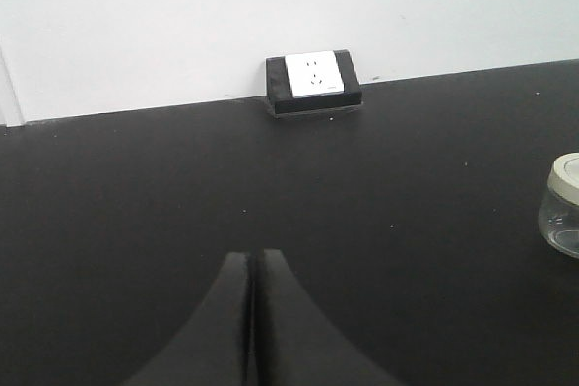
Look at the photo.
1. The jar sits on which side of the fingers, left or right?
right
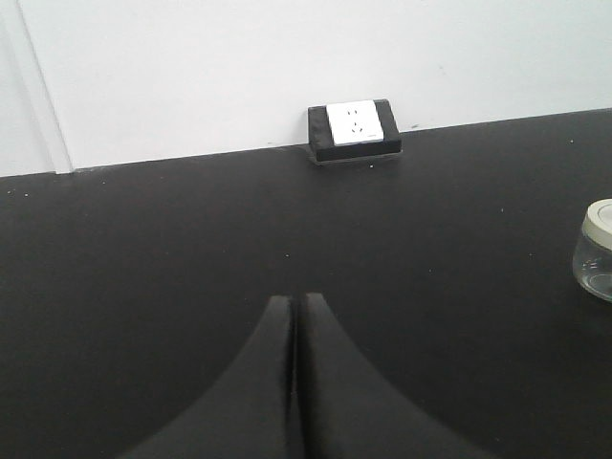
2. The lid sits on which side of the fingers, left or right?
right
